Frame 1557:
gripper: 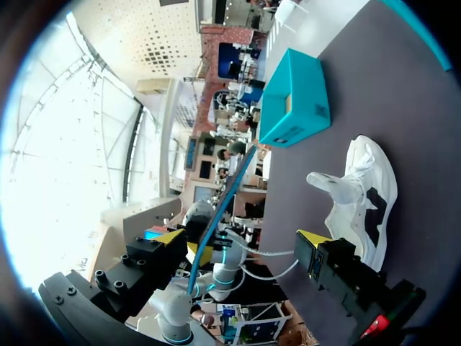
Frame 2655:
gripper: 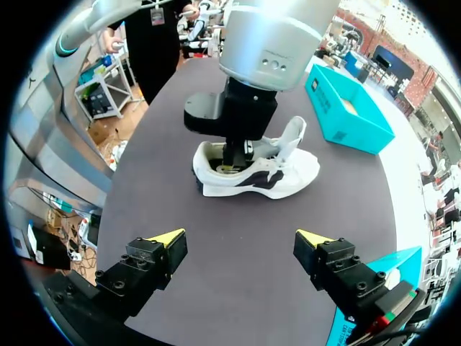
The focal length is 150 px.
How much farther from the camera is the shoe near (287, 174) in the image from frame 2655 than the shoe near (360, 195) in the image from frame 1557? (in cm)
12 cm
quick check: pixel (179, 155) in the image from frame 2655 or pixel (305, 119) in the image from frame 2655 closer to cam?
Pixel (179, 155) in the image from frame 2655
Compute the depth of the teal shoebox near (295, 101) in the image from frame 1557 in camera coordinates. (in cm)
Around 37 cm
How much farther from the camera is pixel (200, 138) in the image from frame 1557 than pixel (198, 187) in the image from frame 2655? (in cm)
645 cm
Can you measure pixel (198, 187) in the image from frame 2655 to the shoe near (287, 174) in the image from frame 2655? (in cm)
Around 20 cm
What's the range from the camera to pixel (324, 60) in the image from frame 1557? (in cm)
Around 37 cm
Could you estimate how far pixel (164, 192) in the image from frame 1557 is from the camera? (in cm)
Around 711 cm
